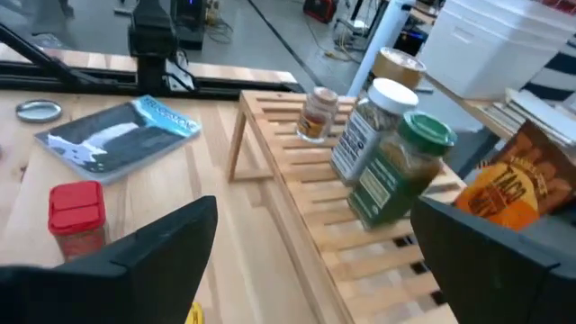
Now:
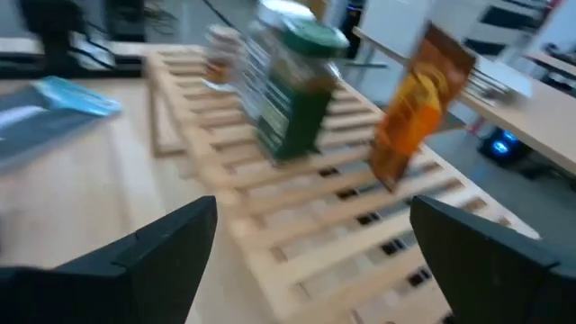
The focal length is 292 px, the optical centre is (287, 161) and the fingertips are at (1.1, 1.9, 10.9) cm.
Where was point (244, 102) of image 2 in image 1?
[336, 158]
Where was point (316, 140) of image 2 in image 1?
[406, 212]
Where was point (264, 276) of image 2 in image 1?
out of view
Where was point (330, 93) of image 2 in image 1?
[432, 178]
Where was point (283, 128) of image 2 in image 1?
[383, 200]
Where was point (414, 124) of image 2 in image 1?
[507, 215]
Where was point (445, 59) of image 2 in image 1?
[546, 163]
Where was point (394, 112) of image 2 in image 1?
[481, 192]
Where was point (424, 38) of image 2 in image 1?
[520, 130]
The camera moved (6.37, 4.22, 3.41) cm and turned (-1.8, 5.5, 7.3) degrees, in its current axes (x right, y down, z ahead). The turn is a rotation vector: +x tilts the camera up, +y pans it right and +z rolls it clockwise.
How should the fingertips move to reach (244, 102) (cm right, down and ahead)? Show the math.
In image 1: (336, 158)
Lens distortion: small
Without the rotation = (336, 158) rotated by (1.8, -5.5, -7.3) degrees = (306, 145)
Disparity in x = 306 − 244 = 62 px
Pixels from centre = 306 − 287 = 19 px
Depth = (focal length × move right − pixels from centre × move ahead) ÷ disparity = (292 × 6.37 − 19 × 3.41) ÷ 62 = (1860.04 − 64.79) ÷ 62 = 1795.25 ÷ 62 = 29.0 cm
Right of the camera = (x − centre x) × depth ÷ focal length = (244 − 287) × 29.0 ÷ 292 = -4.3 cm
Down from the camera = (y − centre y) × depth ÷ focal length = (102 − 161) × 29.0 ÷ 292 = -5.9 cm
From the fingertips = (right, down, depth) − fingertips = (-4.3, -5.9, 29.0) − (1.1, 1.9, 10.9) = (-5.4, -7.8, 18.1) cm
Between the fingers? no
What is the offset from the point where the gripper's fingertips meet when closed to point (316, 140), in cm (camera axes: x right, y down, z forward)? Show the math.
In image 1: (406, 212)
Lens distortion: small
Without the rotation = (406, 212) rotated by (1.8, -5.5, -7.3) degrees = (379, 188)
Disparity in x = 379 − 316 = 63 px
Pixels from centre = 379 − 287 = 92 px
Depth = (focal length × move right − pixels from centre × move ahead) ÷ disparity = (292 × 6.37 − 92 × 3.41) ÷ 63 = (1860.04 − 313.72) ÷ 63 = 1546.32 ÷ 63 = 24.5 cm
Right of the camera = (x − centre x) × depth ÷ focal length = (316 − 287) × 24.5 ÷ 292 = 2.4 cm
Down from the camera = (y − centre y) × depth ÷ focal length = (140 − 161) × 24.5 ÷ 292 = -1.8 cm
From the fingertips = (right, down, depth) − fingertips = (2.4, -1.8, 24.5) − (1.1, 1.9, 10.9) = (1.3, -3.7, 13.6) cm
Between the fingers? no
